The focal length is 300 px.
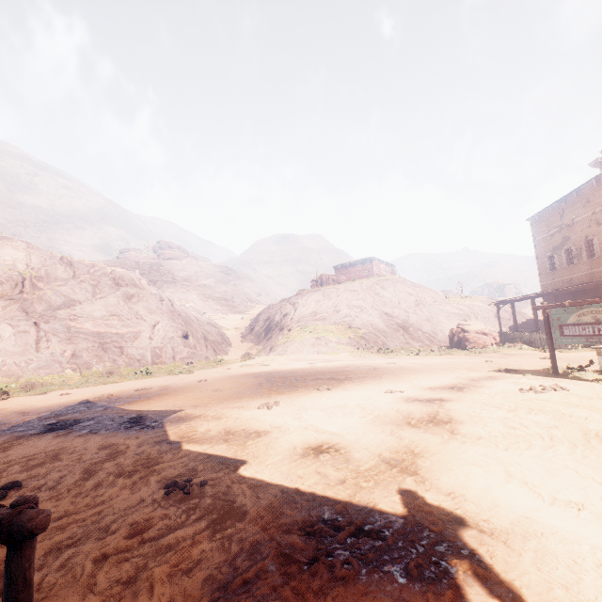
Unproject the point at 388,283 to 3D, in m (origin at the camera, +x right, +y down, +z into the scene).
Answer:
(10.19, -2.02, 34.88)

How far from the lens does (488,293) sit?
7794cm

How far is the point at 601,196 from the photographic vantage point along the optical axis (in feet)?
66.1

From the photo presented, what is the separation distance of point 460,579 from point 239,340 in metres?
37.0

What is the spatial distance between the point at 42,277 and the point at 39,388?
14.2m

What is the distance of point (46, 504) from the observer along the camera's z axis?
3658 millimetres

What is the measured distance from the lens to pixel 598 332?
8.45 meters

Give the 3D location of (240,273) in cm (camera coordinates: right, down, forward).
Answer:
(-1420, -649, 7044)

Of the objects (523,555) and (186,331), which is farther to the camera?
(186,331)

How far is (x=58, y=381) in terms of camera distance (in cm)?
1781

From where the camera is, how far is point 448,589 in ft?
6.88

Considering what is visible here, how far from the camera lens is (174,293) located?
57.4 m

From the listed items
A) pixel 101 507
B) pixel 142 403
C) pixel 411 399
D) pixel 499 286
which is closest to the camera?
pixel 101 507

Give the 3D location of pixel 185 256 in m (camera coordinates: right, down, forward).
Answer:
(-26.22, -10.17, 68.50)

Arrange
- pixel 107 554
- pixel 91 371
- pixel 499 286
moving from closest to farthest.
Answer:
1. pixel 107 554
2. pixel 91 371
3. pixel 499 286

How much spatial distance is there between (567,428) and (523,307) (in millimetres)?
72008

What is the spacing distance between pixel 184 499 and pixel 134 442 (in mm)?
2924

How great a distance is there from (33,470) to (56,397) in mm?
10292

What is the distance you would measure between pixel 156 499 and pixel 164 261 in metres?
67.7

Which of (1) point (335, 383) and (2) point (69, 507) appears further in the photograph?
(1) point (335, 383)

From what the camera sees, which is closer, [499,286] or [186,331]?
[186,331]

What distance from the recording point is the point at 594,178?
2034 centimetres

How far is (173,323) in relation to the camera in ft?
92.0
